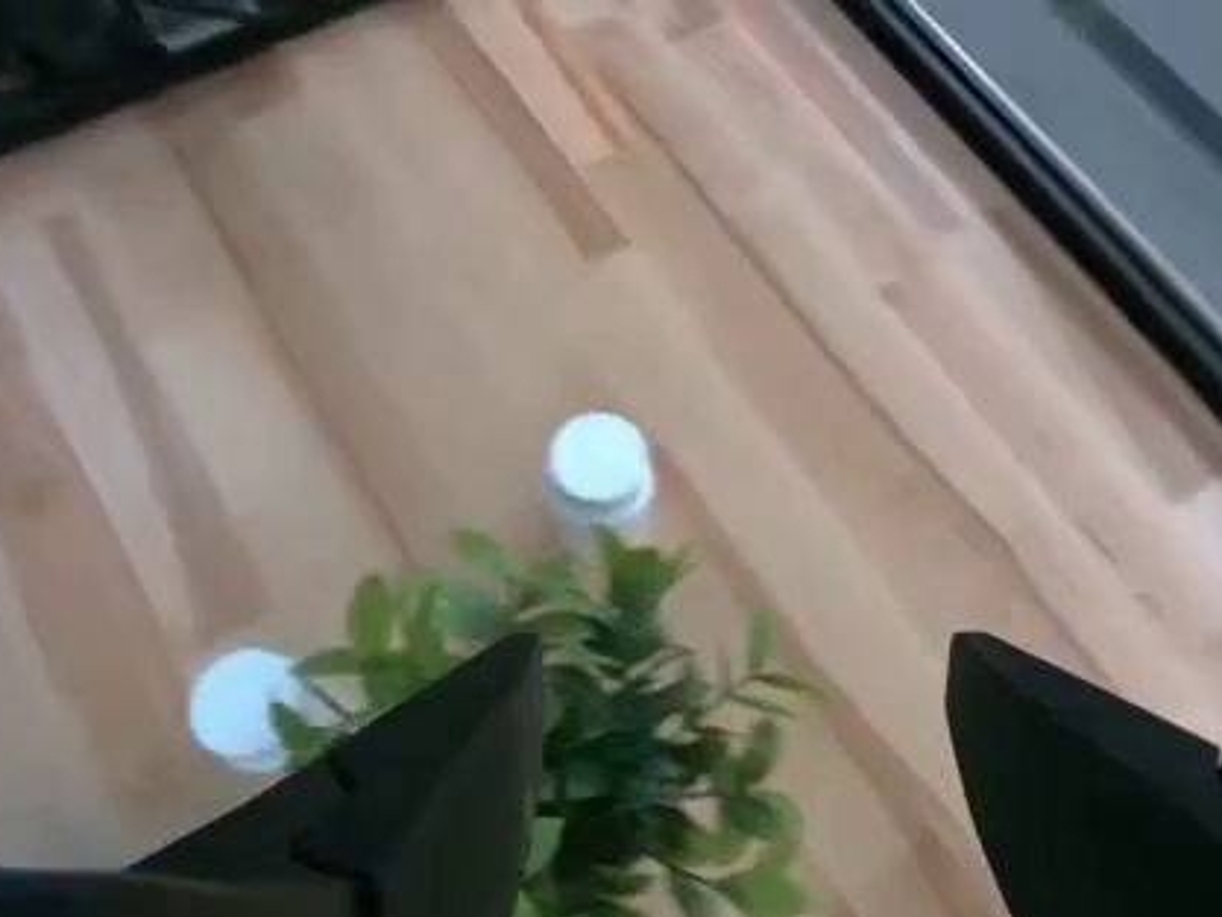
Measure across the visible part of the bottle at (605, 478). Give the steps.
Physical size ≈ 3.7 cm
Edges: (550, 489), (650, 470)
Size in the image = √((650 - 550)² + (489 - 470)²) = 102 px
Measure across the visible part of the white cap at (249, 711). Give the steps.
Physical size ≈ 3.5 cm
Edges: (210, 751), (291, 670)
Size in the image = √((291 - 210)² + (751 - 670)²) = 115 px
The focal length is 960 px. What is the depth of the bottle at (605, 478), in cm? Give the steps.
Distance from the camera = focal length · physical size / size in the image = 960 · 3.7 / 102 = 34.8 cm
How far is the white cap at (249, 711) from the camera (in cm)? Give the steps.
Distance from the camera = focal length · physical size / size in the image = 960 · 3.5 / 115 = 29.2 cm
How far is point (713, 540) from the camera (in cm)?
41.4
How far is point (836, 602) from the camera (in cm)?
40.7
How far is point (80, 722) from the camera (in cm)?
37.3
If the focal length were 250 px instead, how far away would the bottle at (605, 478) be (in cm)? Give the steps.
Distance from the camera = focal length · physical size / size in the image = 250 · 3.7 / 102 = 9.1 cm
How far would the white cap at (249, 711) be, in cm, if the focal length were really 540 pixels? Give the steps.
Distance from the camera = focal length · physical size / size in the image = 540 · 3.5 / 115 = 16.4 cm
